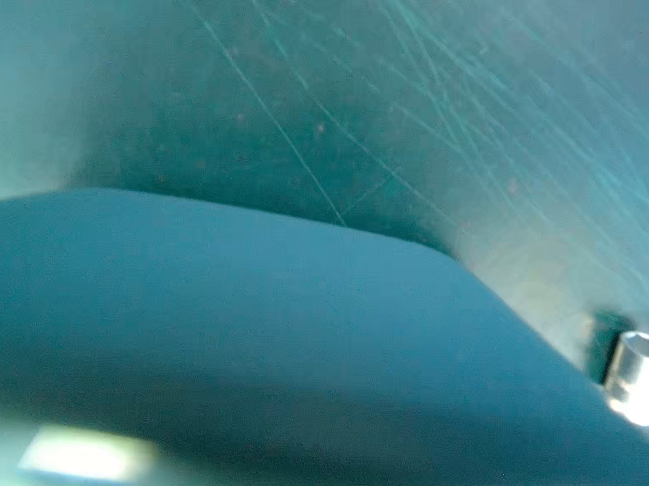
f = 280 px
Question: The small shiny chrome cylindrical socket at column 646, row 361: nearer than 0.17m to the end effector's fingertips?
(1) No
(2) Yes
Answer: (2)

